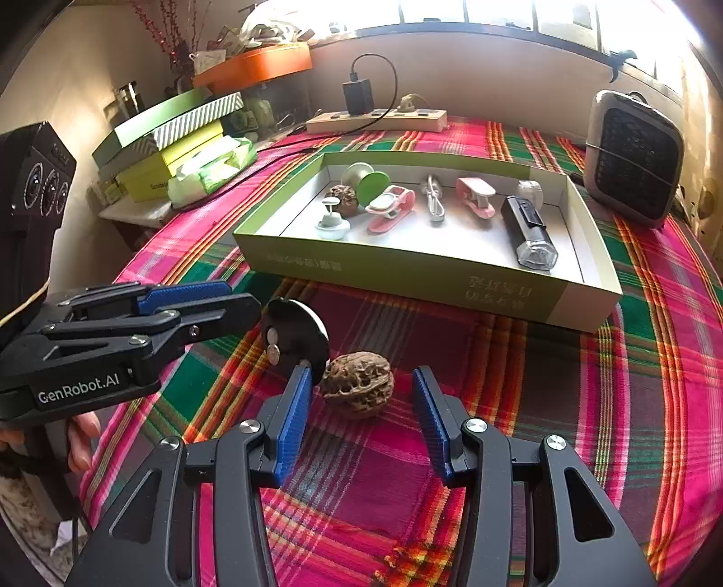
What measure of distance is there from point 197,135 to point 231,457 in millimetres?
526

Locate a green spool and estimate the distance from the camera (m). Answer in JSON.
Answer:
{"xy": [367, 181], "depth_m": 0.206}

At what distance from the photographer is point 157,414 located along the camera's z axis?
13.4 cm

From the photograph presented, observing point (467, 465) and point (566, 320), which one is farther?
point (566, 320)

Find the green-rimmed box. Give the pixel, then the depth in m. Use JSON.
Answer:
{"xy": [429, 275], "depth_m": 0.140}

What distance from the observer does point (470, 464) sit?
64 millimetres

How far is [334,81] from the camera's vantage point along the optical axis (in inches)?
19.68

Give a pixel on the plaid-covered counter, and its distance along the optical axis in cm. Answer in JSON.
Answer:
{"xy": [564, 428], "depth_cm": 9.7}

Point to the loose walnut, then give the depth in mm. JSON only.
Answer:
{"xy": [356, 390], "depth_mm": 107}

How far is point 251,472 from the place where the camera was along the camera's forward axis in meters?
0.06

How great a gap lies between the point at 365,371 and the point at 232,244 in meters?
0.19

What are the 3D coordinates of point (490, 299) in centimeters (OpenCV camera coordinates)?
(6.9, -0.2, 13.6)

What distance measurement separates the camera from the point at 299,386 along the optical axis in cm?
10.2

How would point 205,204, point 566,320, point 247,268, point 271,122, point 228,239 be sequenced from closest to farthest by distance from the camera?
point 566,320 < point 247,268 < point 228,239 < point 205,204 < point 271,122

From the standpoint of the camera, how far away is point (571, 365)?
0.378ft

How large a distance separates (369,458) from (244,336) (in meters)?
0.11

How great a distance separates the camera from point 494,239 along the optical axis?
0.599 feet

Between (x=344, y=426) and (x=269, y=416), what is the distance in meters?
0.05

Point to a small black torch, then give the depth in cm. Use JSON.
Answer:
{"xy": [528, 230], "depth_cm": 15.5}

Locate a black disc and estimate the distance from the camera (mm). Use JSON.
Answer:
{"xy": [296, 337], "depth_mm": 129}

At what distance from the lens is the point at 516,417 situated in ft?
0.35

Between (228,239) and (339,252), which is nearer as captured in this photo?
(339,252)

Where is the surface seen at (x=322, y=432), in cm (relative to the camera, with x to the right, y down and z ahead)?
(-1.7, 6.0, 11.9)
